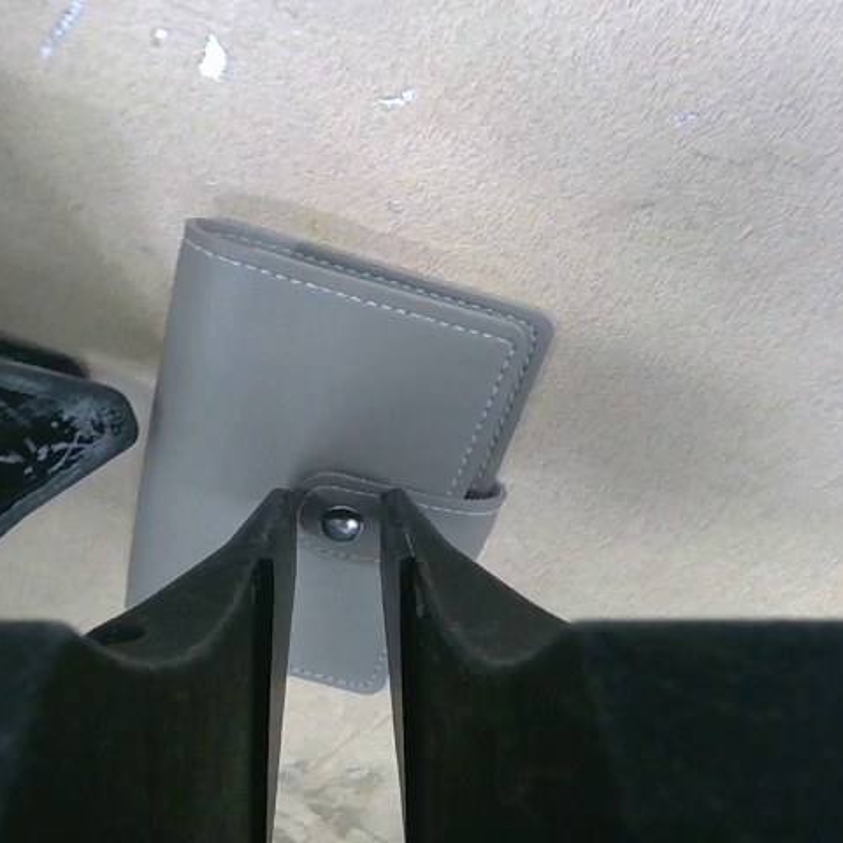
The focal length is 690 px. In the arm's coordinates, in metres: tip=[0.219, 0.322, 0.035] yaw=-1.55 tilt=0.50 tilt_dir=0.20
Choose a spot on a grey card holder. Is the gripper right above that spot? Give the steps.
Grey card holder: at (334, 376)
Spot straight below the gripper: (343, 482)
Gap right in the picture ~ -0.001 m
Gap up in the picture ~ 0.025 m
Picture right, in the arm's axes = (cos(yaw), sin(yaw)) = (cos(-1.55), sin(-1.55)) = (0.021, -1.000)
Picture up, in the arm's axes = (-sin(yaw), cos(yaw)) = (1.000, 0.021)
Move = gap right * picture right + gap up * picture up = -0.001 * (0.021, -1.000) + 0.025 * (1.000, 0.021) = (0.025, 0.002) m
Target = tip + move = (0.219, 0.322) + (0.025, 0.002) = (0.244, 0.324) m
Distance to move = sqrt(0.025**2 + 0.002**2) = 0.025 m
Lined up (within 0.02 m)? 0.025 >= 0.02, so no
